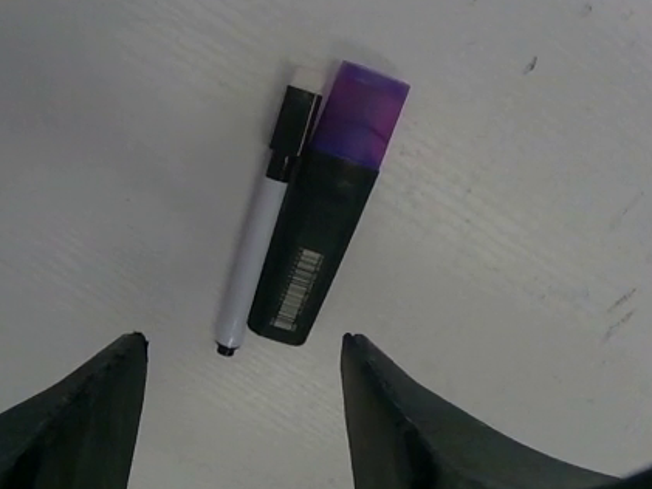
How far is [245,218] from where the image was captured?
0.225 m

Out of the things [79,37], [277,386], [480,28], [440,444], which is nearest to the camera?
[440,444]

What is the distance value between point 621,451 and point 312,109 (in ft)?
0.672

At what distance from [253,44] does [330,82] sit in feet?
0.101

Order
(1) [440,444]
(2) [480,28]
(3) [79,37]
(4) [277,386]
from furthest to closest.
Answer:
(4) [277,386] → (2) [480,28] → (3) [79,37] → (1) [440,444]

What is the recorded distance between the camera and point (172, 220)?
221mm

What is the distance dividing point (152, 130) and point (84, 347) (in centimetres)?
8.8

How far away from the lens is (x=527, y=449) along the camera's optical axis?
84mm

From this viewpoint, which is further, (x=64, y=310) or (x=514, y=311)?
(x=514, y=311)

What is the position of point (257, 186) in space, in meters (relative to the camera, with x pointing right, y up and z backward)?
(-0.026, 0.022, -0.223)

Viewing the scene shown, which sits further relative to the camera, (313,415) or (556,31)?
(313,415)

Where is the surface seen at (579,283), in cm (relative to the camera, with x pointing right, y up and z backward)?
(10.3, -1.6, -25.3)

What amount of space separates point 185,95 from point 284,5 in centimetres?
4.7

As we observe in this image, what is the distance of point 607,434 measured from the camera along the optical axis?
0.894ft

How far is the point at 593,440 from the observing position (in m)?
0.272

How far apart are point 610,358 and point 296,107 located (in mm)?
171

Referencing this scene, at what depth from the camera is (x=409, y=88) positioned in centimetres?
22.3

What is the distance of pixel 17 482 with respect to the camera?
70 millimetres

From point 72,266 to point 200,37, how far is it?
9.6 centimetres

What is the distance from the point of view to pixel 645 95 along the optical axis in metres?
0.238

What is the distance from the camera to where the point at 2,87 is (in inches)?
7.93

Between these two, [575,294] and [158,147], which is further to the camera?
[575,294]

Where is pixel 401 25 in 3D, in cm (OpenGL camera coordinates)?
(2.7, 7.8, -21.8)
